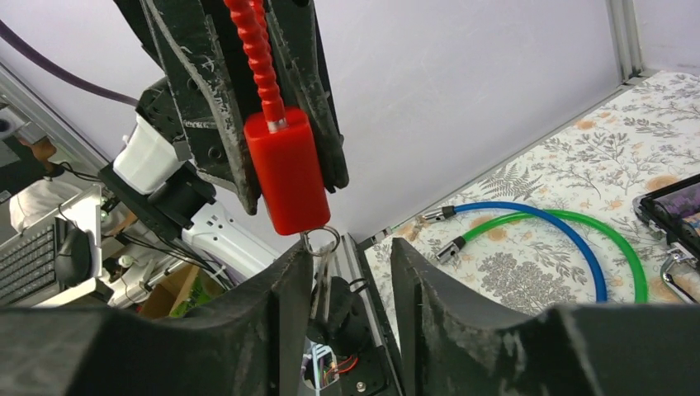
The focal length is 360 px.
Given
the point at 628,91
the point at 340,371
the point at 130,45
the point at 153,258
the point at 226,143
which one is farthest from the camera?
the point at 153,258

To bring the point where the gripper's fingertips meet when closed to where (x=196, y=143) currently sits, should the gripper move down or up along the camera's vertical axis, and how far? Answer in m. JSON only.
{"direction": "up", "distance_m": 0.044}

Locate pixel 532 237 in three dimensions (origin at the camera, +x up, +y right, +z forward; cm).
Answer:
(-5.6, 28.7, 57.2)

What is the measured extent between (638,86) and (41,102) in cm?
111.8

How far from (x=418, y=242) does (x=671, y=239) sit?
37.9cm

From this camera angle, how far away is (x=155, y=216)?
464 millimetres

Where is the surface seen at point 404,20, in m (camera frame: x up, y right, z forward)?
(0.341, 0.096, 0.664)

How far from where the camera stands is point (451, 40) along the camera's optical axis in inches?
27.36

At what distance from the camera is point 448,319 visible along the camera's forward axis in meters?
0.068

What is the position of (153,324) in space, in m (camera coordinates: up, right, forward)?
(-0.014, -0.023, 0.040)

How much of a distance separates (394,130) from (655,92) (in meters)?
0.495

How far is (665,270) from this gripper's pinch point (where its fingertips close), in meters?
0.457

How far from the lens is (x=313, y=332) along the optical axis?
20.30 inches

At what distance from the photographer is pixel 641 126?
2.042 ft

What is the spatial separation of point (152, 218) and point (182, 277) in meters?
0.558

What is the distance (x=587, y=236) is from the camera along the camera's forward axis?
0.519 meters

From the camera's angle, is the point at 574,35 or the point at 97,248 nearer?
the point at 97,248

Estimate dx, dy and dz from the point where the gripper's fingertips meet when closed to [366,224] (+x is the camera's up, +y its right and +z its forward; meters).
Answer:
(-0.036, 0.033, 0.714)

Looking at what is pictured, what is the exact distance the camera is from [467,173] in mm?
843

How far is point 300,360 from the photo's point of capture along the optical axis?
0.382 feet

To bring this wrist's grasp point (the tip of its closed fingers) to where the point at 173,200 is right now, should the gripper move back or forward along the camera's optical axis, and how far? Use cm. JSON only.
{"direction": "forward", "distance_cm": 32.6}

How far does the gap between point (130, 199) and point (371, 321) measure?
0.413 m

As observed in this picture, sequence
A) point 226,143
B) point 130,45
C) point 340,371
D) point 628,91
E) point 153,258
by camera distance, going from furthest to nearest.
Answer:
point 153,258 → point 628,91 → point 130,45 → point 340,371 → point 226,143

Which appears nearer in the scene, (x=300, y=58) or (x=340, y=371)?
(x=300, y=58)

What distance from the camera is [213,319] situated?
6.8 centimetres

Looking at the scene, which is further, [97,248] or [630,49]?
[630,49]

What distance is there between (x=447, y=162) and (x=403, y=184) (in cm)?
11.4
